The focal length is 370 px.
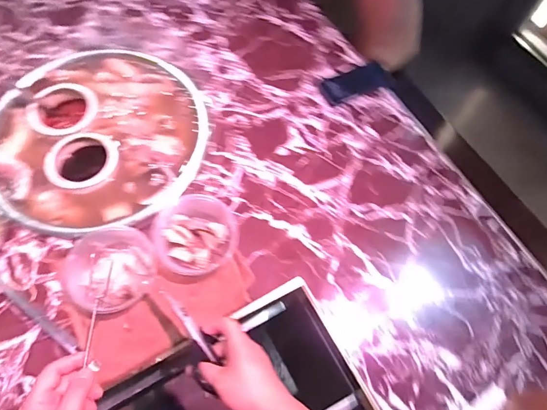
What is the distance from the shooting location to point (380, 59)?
104.9 cm

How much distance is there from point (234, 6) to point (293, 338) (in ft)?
3.594

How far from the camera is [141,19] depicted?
0.891 metres

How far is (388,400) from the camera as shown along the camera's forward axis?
579 millimetres

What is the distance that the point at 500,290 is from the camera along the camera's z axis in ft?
2.137

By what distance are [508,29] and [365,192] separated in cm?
166.4

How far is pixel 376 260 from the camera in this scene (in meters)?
0.669

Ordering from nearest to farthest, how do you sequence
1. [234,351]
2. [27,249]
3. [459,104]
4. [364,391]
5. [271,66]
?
[234,351] < [364,391] < [27,249] < [271,66] < [459,104]

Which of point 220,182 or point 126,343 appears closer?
point 126,343

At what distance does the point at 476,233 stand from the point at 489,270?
72 mm

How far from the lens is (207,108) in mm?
783

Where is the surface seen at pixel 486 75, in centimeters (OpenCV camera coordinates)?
(113.3, -68.8, 199.7)

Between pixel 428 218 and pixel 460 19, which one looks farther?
pixel 460 19

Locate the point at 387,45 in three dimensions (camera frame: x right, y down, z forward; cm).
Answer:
(31.1, -43.8, 102.6)

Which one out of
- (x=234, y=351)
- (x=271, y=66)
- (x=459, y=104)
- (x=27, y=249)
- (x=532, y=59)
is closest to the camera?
(x=234, y=351)

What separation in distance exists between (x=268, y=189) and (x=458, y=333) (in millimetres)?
410

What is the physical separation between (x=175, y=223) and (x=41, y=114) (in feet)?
1.301

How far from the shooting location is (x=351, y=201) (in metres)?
0.715

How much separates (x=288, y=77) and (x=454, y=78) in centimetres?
170.3

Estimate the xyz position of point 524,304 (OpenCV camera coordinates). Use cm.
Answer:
(43.6, 17.3, 65.2)

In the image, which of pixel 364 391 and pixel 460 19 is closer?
pixel 364 391

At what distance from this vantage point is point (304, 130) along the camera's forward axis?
77.6 cm

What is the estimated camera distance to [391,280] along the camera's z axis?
0.651 m
